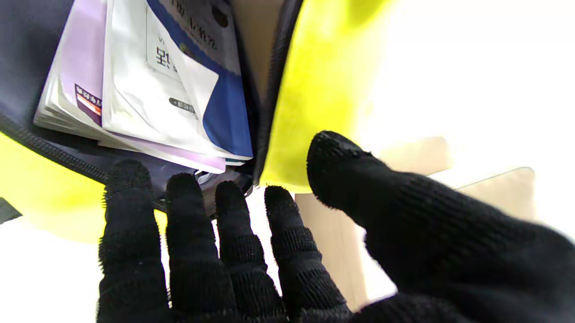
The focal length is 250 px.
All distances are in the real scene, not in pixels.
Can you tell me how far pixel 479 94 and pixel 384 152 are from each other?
0.18m

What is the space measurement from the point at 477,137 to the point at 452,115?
0.187 ft

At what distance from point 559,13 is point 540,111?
17.2 cm

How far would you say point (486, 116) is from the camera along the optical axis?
40.5cm

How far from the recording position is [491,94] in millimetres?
408

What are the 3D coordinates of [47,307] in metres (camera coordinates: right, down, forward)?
(-0.148, 0.095, 0.155)

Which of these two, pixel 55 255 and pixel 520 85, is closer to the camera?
pixel 55 255

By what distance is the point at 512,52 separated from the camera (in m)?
0.41

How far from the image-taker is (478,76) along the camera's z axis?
0.43 meters

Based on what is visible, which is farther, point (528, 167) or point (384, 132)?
point (384, 132)

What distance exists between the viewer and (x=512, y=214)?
35.4cm

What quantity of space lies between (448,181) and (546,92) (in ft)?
0.62

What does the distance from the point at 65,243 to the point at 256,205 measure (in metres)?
0.23

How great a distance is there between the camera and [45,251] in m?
0.16

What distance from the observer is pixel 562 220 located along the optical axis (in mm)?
323

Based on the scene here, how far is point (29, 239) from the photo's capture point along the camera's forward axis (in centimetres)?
15.2

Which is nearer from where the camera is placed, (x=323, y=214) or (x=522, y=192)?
(x=522, y=192)

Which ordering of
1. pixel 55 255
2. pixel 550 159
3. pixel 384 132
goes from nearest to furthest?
pixel 55 255
pixel 550 159
pixel 384 132

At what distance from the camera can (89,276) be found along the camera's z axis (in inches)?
7.00

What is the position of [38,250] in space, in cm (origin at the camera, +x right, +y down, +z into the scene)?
(-15.4, 5.8, 15.6)

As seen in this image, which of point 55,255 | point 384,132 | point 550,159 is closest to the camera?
point 55,255

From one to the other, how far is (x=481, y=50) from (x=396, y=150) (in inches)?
9.01

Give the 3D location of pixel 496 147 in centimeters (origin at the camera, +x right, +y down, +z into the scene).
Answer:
(34.7, -2.2, 38.5)
